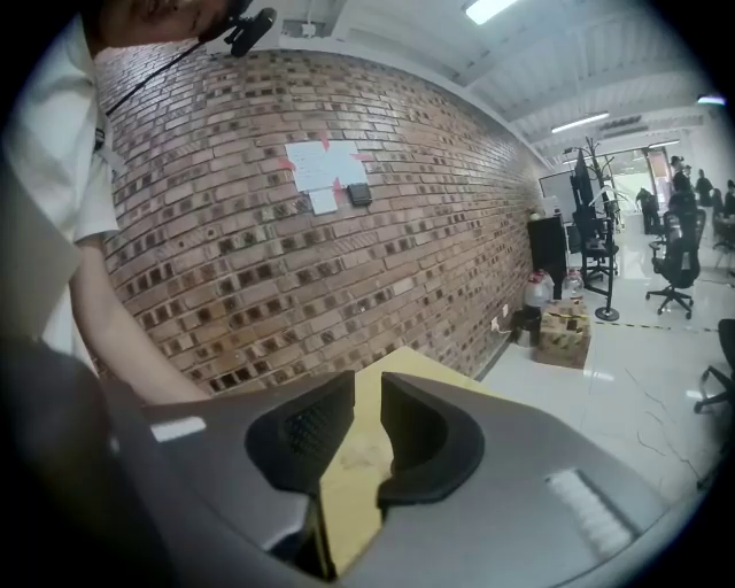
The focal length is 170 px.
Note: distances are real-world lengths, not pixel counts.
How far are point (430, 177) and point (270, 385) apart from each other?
1220 mm

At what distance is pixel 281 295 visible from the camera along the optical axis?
548 millimetres

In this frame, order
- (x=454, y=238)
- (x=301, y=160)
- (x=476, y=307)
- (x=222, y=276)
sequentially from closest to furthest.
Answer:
(x=222, y=276) < (x=301, y=160) < (x=454, y=238) < (x=476, y=307)

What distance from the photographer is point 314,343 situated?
0.602 m

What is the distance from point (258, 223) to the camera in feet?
1.648

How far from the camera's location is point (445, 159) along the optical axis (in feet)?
2.920

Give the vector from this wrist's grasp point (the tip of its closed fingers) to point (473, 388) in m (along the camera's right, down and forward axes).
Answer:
(0.308, 0.236, 0.302)

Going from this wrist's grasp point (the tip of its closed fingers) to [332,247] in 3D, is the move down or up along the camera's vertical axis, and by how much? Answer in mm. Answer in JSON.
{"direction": "up", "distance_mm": 200}

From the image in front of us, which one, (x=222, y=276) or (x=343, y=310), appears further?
(x=343, y=310)

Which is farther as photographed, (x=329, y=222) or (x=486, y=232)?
(x=486, y=232)

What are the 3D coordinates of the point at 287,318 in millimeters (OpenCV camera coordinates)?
(-276, 107, 559)

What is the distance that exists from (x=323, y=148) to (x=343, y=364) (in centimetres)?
87.3

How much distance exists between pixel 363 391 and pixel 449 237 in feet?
2.862

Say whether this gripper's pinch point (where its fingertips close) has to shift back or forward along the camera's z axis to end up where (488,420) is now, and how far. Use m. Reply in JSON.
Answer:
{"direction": "back", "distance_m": 0.060}

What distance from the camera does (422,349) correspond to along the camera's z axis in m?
0.838

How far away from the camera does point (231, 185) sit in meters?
0.447

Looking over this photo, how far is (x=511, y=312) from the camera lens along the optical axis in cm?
134.6

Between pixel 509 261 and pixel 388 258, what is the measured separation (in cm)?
130.9

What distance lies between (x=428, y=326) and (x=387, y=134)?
3.288 ft

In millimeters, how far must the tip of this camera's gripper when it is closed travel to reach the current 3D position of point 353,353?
605

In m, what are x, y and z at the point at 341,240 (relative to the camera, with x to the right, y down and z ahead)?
(-0.099, -0.176, 0.632)

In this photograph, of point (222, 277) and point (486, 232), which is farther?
point (486, 232)

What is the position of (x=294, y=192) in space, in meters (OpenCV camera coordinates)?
(-0.261, -0.339, 0.545)

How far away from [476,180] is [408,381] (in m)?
1.492

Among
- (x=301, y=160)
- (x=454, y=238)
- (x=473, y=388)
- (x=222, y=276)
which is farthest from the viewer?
(x=454, y=238)

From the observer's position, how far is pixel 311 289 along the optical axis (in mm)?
592

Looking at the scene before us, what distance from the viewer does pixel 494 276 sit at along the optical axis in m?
1.156
